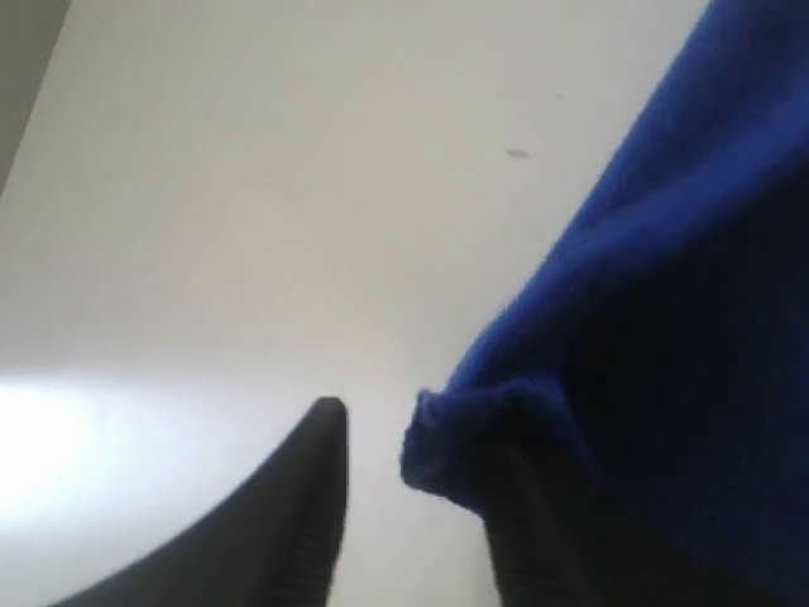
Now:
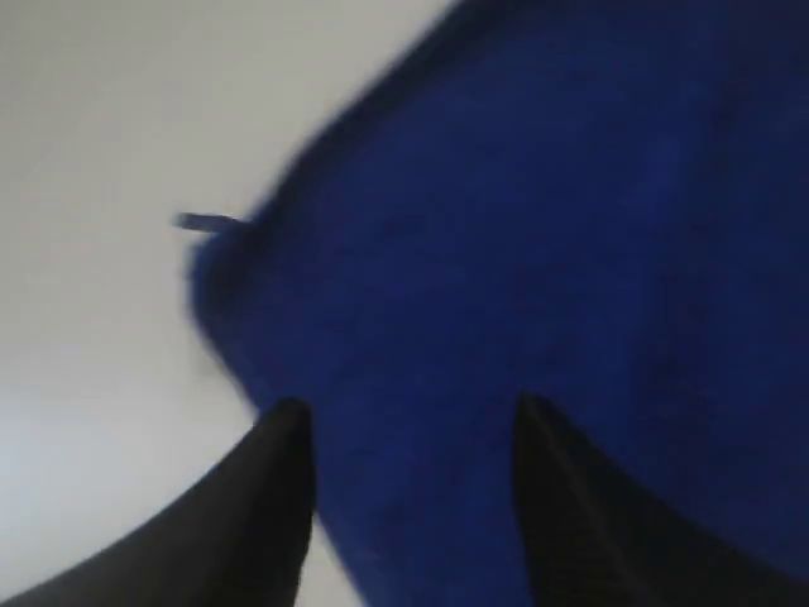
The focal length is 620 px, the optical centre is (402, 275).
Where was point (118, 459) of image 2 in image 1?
[367, 424]
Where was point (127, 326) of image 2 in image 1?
[355, 256]
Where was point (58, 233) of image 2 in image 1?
[268, 167]
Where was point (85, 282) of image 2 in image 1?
[302, 214]
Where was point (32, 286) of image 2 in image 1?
[249, 232]
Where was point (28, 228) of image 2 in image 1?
[239, 170]
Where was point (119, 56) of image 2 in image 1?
out of view
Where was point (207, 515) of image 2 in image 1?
on the gripper
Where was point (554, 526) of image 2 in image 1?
on the gripper
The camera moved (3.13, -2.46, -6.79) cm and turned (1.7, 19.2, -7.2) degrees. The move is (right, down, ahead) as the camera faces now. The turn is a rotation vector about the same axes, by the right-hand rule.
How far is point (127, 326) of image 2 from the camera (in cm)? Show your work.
Match in image 1: (355, 256)
Lens distortion: small
With the camera's turn undone = (355, 256) rotated by (-1.7, -19.2, 7.2) degrees = (135, 254)
Shift in y = 254 - 326 = -72 px
Pixels from centre = 254 - 275 = -21 px
Depth = (focal length × move down - pixels from centre × move ahead) / shift = (620 × (-2.46) - (-21) × (-6.79)) / (-72) = (-1525.2 - 142.59) / (-72) = -1667.79 / (-72) = 23.2 cm
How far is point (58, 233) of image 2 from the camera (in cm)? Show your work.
Match in image 1: (268, 167)
Lens distortion: small
With the camera's turn undone = (268, 167) rotated by (-1.7, -19.2, 7.2) degrees = (42, 140)
Shift in y = 140 - 233 = -93 px
Pixels from centre = 140 - 275 = -135 px
Depth = (focal length × move down - pixels from centre × move ahead) / shift = (620 × (-2.46) - (-135) × (-6.79)) / (-93) = (-1525.2 - 916.65) / (-93) = -2441.85 / (-93) = 26.3 cm
